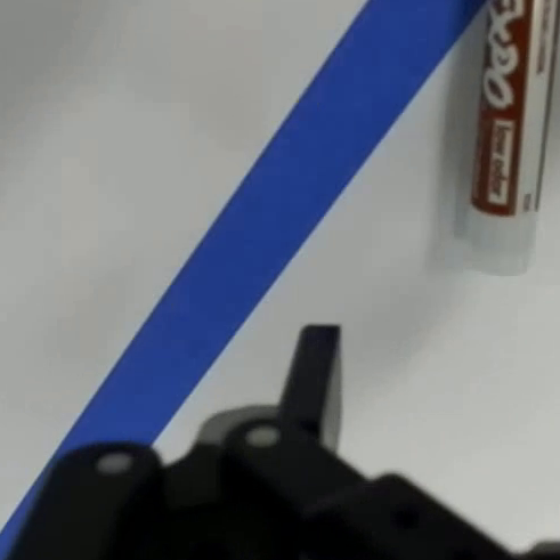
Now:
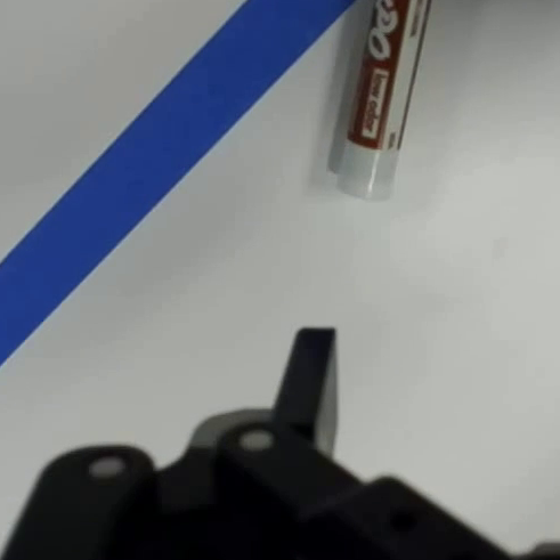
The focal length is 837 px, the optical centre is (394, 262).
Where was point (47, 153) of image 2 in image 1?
[132, 259]
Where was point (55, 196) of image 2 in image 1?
[148, 304]
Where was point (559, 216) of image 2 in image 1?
out of view
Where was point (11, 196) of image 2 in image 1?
[102, 310]
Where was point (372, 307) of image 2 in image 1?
[524, 387]
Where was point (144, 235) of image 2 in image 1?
[250, 335]
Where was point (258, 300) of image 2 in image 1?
[389, 392]
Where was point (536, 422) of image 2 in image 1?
out of view
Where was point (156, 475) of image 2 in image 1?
on the gripper
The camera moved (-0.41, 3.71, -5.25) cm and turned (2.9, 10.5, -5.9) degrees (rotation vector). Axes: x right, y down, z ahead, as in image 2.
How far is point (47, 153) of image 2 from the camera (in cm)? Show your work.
In image 1: (132, 259)
Lens distortion: small
With the camera's turn undone = (132, 259) rotated by (-2.9, -10.5, 5.9) degrees = (-49, 265)
Disparity in y = 265 - 153 = 112 px
Pixels from centre = 265 - 262 = 3 px
Depth = (focal length · move down - pixels from centre · move ahead) / disparity = (837 · 3.71 - 3 · (-5.25)) / 112 = (3105.27 - (-15.75)) / 112 = 3121.02 / 112 = 27.9 cm
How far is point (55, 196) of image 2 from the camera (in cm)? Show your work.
In image 1: (148, 304)
Lens distortion: small
With the camera's turn undone = (148, 304) rotated by (-2.9, -10.5, 5.9) degrees = (-37, 316)
Disparity in y = 316 - 196 = 120 px
Pixels from centre = 316 - 262 = 54 px
Depth = (focal length · move down - pixels from centre · move ahead) / disparity = (837 · 3.71 - 54 · (-5.25)) / 120 = (3105.27 - (-283.5)) / 120 = 3388.77 / 120 = 28.2 cm
